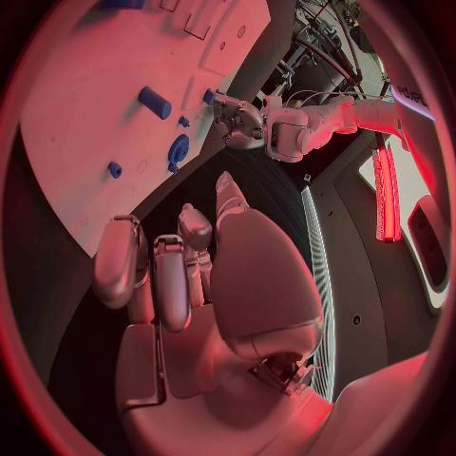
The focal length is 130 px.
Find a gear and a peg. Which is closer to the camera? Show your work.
Gear: at (179, 148), depth: about 24.5 cm
Peg: at (154, 101), depth: about 9.1 cm
Compare the depths: 9.1 < 24.5
Answer: peg
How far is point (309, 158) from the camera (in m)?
2.304
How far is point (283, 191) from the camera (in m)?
2.058
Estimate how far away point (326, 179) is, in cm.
210.7
